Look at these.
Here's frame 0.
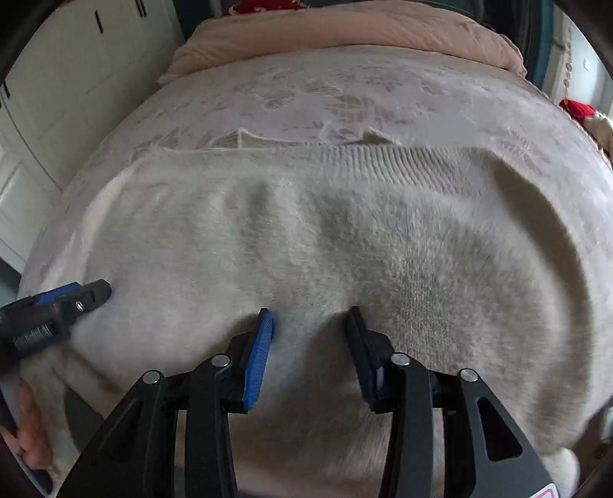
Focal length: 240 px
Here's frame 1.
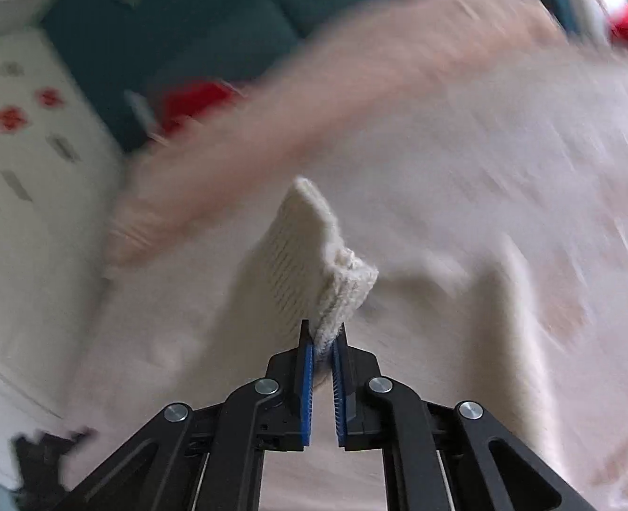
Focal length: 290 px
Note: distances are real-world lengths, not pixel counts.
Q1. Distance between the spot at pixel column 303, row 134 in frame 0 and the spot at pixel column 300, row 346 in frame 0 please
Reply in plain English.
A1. distance from the spot at pixel column 303, row 134 in frame 0 to the spot at pixel column 300, row 346 in frame 0 is roughly 24.0cm

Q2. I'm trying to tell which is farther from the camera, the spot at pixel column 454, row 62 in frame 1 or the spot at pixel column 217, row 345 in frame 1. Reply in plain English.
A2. Between the spot at pixel column 454, row 62 in frame 1 and the spot at pixel column 217, row 345 in frame 1, the more distant from the lens is the spot at pixel column 454, row 62 in frame 1.

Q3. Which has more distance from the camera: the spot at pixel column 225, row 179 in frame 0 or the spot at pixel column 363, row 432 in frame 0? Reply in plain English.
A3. When the spot at pixel column 363, row 432 in frame 0 and the spot at pixel column 225, row 179 in frame 0 are compared by camera distance, the farther is the spot at pixel column 225, row 179 in frame 0.

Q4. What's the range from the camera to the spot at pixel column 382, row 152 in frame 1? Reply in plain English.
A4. Seen from the camera, the spot at pixel column 382, row 152 in frame 1 lies at a depth of 46.7cm.

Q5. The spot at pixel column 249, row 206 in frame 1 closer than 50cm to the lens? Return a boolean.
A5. False

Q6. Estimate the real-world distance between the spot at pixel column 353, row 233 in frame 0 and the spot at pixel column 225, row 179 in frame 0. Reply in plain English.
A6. The spot at pixel column 353, row 233 in frame 0 and the spot at pixel column 225, row 179 in frame 0 are 13.7cm apart.

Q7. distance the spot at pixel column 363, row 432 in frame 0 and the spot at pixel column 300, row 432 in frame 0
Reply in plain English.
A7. The distance of the spot at pixel column 363, row 432 in frame 0 from the spot at pixel column 300, row 432 in frame 0 is about 3.1cm.

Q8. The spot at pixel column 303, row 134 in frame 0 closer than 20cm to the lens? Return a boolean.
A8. False

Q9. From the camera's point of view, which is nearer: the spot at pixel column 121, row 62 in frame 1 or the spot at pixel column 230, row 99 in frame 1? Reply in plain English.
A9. Comparing the spot at pixel column 121, row 62 in frame 1 and the spot at pixel column 230, row 99 in frame 1, the smaller distance from the camera belongs to the spot at pixel column 230, row 99 in frame 1.

